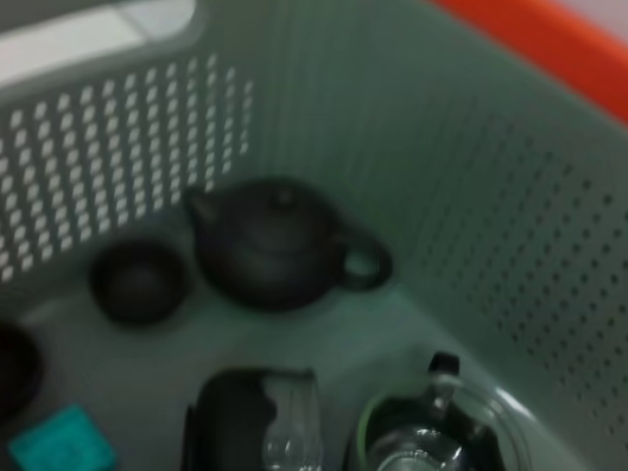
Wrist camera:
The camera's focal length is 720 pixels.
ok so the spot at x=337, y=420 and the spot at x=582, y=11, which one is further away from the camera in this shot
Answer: spot at x=337, y=420
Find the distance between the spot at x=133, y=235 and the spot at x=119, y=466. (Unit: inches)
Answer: 4.8
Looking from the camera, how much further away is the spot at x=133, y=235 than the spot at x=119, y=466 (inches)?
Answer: 2.5
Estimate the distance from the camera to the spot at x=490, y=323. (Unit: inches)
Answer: 14.6
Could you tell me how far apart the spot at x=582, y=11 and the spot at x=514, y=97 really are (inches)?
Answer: 1.6
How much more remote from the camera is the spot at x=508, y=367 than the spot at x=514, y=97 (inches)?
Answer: 3.2
